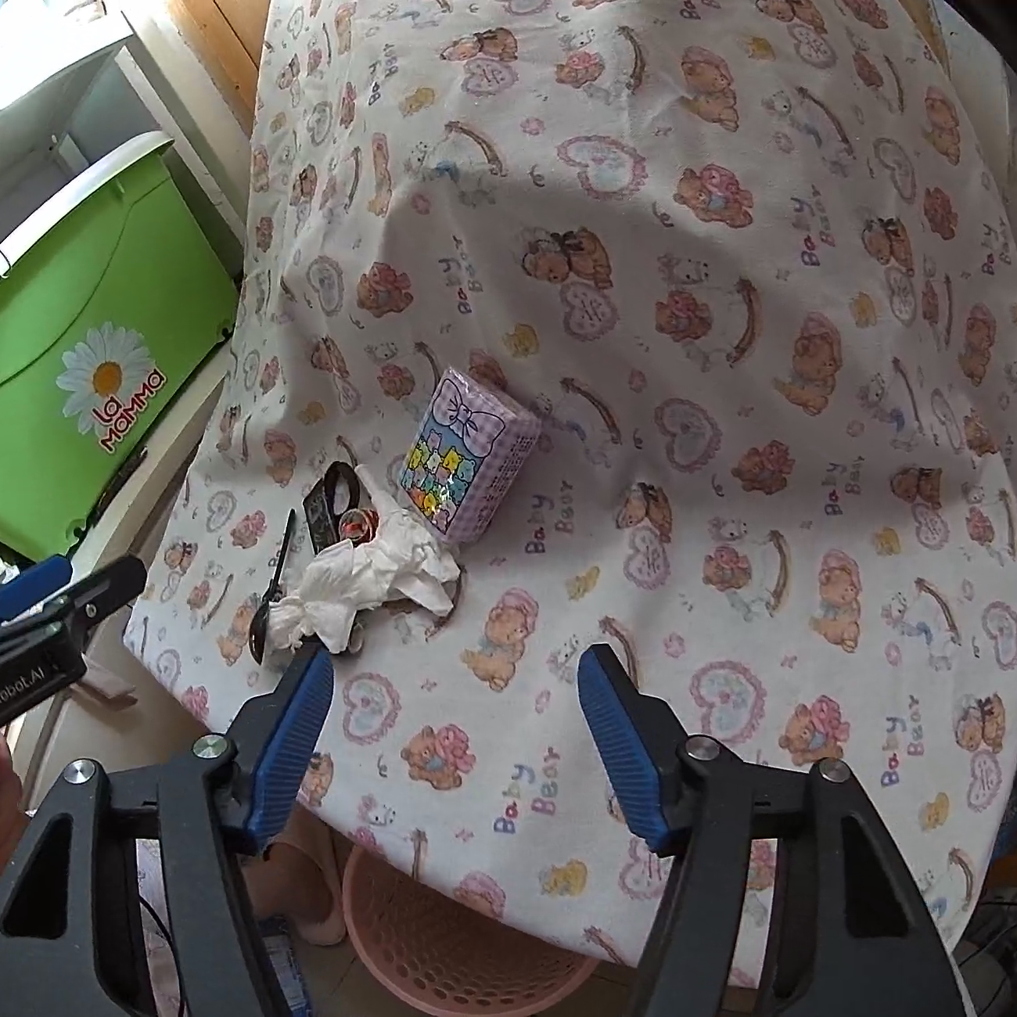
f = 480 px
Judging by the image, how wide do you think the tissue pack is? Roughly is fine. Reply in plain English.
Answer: roughly 53 millimetres
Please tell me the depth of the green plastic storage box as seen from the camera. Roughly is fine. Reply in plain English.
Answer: 334 millimetres from the camera.
